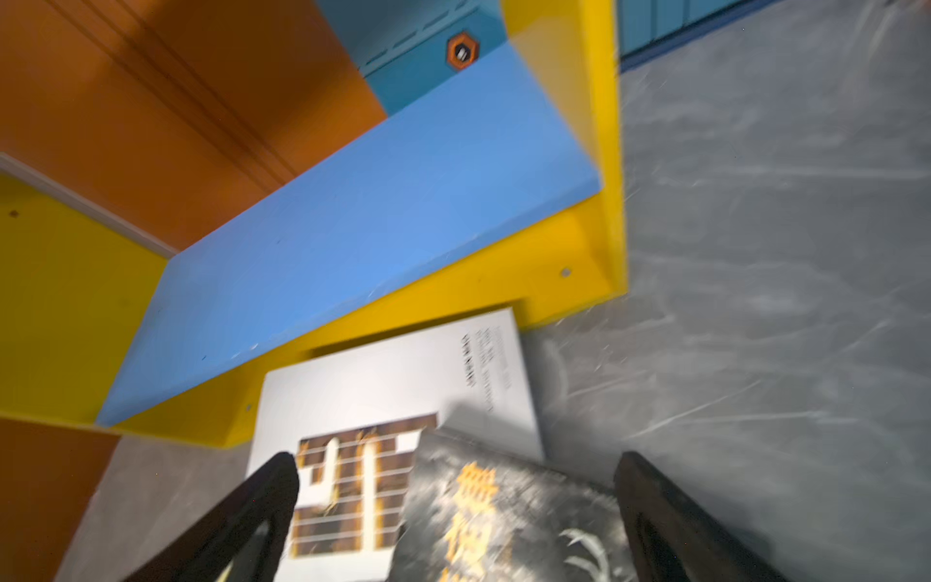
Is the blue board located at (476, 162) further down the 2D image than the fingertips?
no
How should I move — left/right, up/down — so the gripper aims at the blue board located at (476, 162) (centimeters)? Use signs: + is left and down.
[-2.0, -5.2]
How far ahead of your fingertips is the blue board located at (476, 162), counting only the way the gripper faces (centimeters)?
19.4
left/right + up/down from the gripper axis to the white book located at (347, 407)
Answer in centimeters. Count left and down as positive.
[9.6, 14.5]
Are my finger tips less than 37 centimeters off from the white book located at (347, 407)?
yes
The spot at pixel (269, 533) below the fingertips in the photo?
yes
